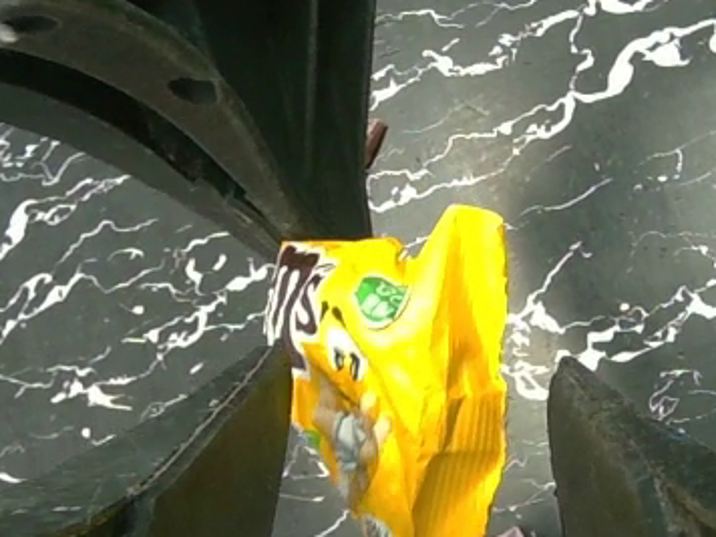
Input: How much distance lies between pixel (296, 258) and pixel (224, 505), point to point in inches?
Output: 2.6 inches
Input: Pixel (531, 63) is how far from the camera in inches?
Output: 17.8 inches
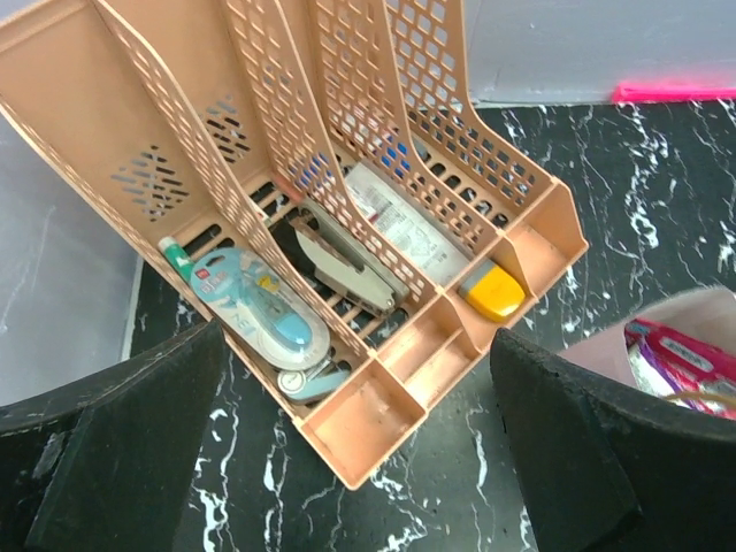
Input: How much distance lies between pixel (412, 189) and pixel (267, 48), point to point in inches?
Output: 8.2 inches
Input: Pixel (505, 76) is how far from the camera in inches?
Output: 21.8 inches
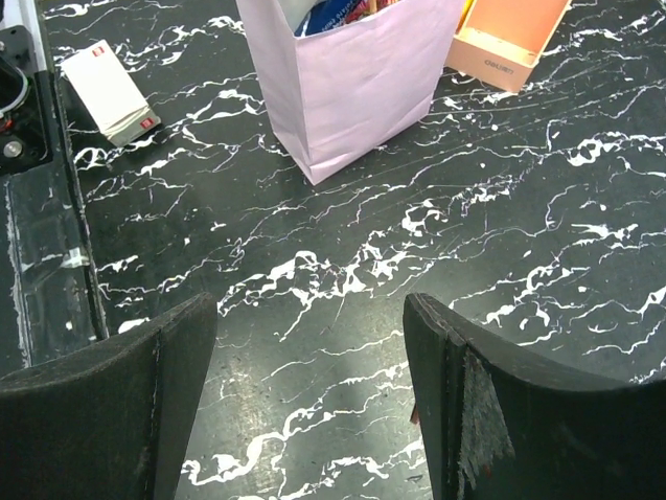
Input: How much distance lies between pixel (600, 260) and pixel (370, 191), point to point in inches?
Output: 9.2 inches
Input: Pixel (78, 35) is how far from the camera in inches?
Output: 19.8 inches
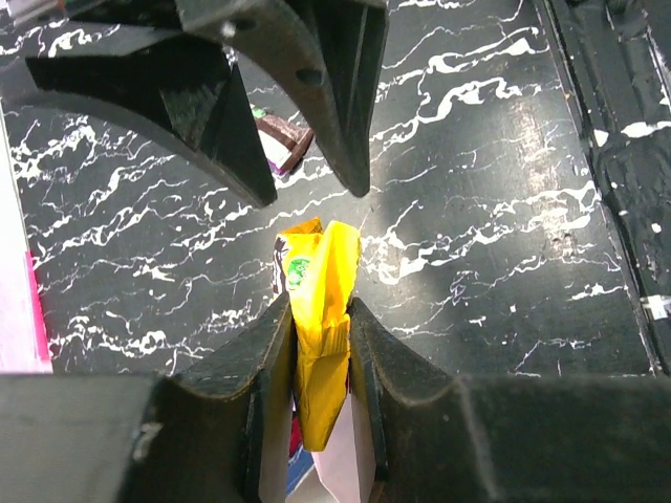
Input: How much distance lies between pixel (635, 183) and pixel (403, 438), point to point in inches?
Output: 16.5 inches
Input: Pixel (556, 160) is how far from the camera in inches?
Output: 15.1 inches
